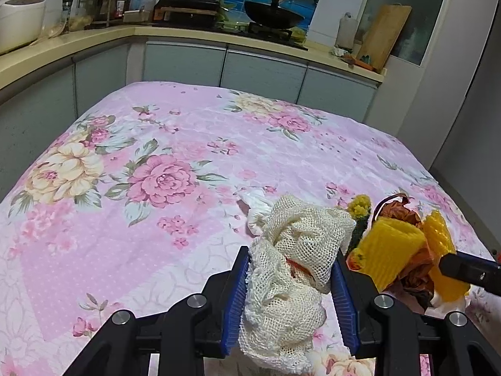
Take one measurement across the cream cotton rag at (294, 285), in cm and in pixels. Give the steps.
Actual size ≈ 3.2 cm
Edges: (247, 271), (321, 293)
Apparent size = √((321 − 247)² + (293 − 271)²) = 77 px
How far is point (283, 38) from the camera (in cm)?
117.6
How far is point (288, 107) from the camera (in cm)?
50.2
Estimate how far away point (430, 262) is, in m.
0.172
